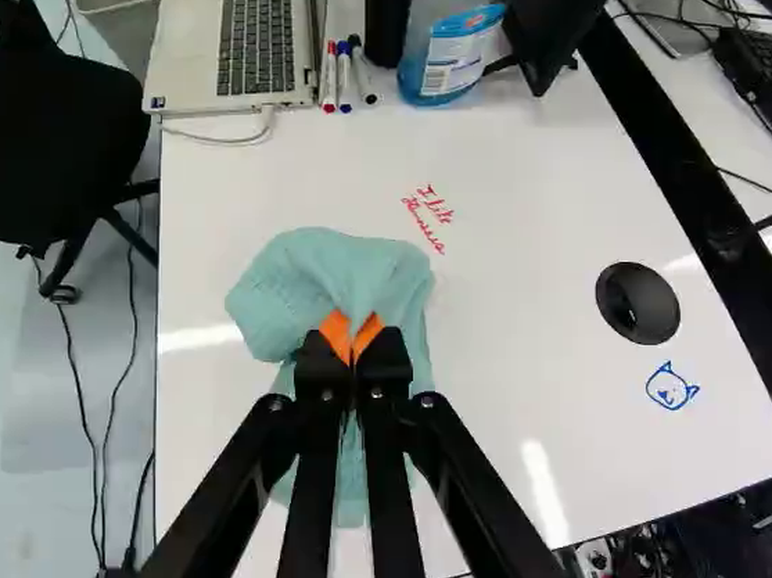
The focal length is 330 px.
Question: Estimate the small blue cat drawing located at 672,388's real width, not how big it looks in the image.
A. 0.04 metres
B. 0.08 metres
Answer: A

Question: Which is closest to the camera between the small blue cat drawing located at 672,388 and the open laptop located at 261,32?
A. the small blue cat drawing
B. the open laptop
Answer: A

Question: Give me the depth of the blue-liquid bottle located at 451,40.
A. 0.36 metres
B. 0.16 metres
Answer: A

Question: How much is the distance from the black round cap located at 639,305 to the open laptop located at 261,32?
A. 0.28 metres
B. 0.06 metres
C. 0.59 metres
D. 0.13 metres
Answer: C

